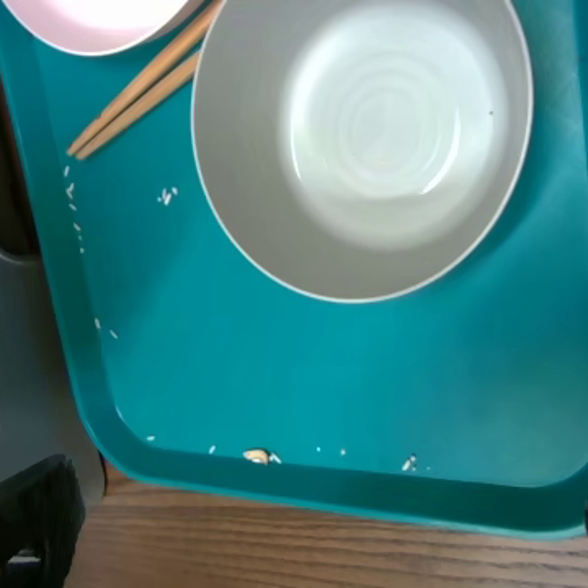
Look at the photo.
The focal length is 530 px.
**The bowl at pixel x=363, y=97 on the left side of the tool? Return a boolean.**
False

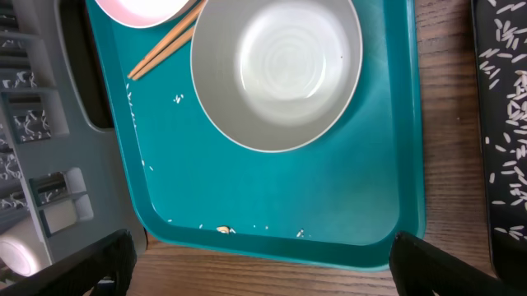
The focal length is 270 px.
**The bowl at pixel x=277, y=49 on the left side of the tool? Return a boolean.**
False

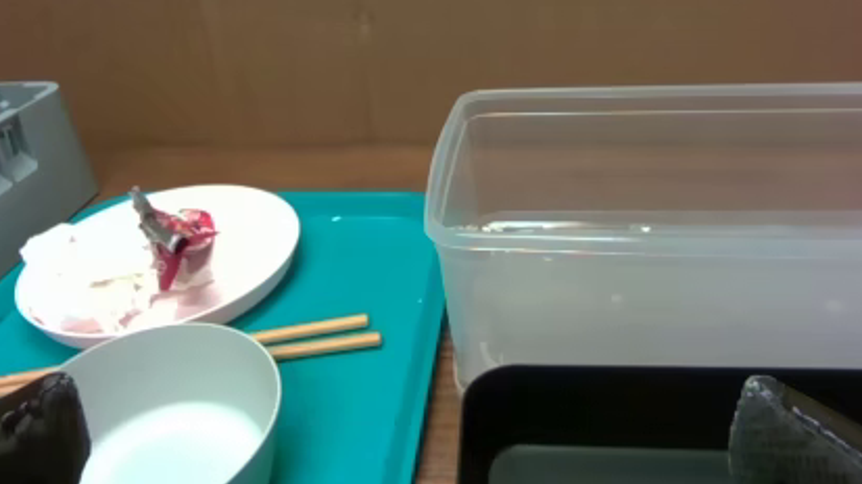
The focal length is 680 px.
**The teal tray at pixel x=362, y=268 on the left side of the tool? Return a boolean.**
True

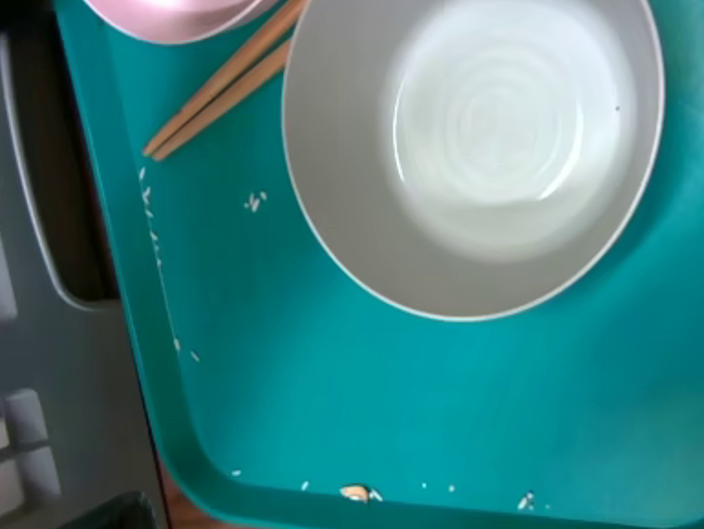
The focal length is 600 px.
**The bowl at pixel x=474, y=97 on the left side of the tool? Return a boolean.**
False

